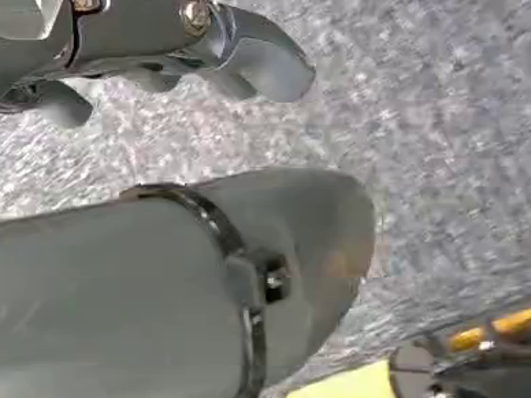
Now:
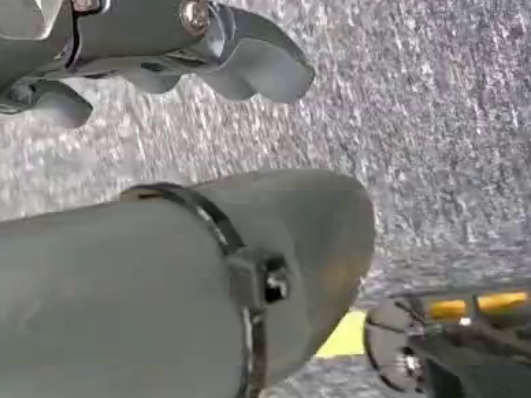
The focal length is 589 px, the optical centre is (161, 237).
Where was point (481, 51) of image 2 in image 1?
[432, 88]
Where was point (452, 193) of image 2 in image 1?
[440, 224]
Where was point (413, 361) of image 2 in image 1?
[445, 397]
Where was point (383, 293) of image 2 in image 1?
[400, 336]
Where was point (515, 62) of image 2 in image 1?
[465, 91]
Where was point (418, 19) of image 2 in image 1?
[366, 73]
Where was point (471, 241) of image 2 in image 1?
[471, 266]
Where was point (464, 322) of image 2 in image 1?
[485, 346]
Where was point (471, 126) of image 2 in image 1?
[440, 158]
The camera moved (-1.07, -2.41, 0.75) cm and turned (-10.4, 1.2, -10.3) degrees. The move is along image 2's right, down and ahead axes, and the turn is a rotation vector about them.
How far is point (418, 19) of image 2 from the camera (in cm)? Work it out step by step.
In image 1: (366, 73)
Lens distortion: small
Corrected for the turn = (366, 73) rotated by (10.4, -1.2, 10.3) degrees = (402, -5)
Parallax in y = -5 − 19 = -24 px
Pixels from centre = -5 − 237 = -242 px
Depth = (focal length × move down − pixels from centre × move ahead) / parallax = (589 × (-2.41) − (-242) × 0.75) / (-24) = (-1419.49 − (-181.5)) / (-24) = -1237.99 / (-24) = 51.6 cm
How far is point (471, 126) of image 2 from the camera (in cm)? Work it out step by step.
In image 1: (440, 158)
Lens distortion: small
Corrected for the turn = (440, 158) rotated by (10.4, -1.2, 10.3) degrees = (454, 100)
Parallax in y = 100 − 126 = -26 px
Pixels from centre = 100 − 237 = -137 px
Depth = (focal length × move down − pixels from centre × move ahead) / parallax = (589 × (-2.41) − (-137) × 0.75) / (-26) = (-1419.49 − (-102.75)) / (-26) = -1316.74 / (-26) = 50.6 cm
